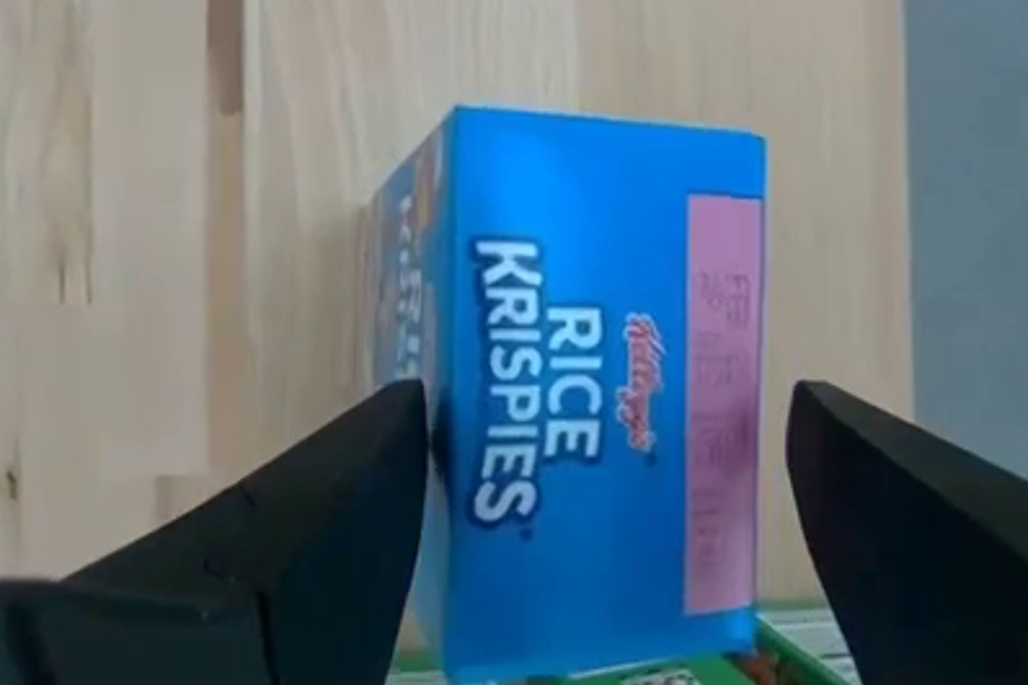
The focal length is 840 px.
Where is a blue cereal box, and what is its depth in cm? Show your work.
Position in the image: (566, 228)
Edges: (564, 117), (564, 673)
Apparent size = 673 - 117 = 556 px
Real size ≈ 6.9 cm
Distance from the camera = focal length × real size / apparent size = 840 × 6.9 / 556 = 10.4 cm
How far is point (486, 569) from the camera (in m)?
0.100
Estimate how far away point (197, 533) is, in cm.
6.5
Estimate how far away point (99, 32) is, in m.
0.335
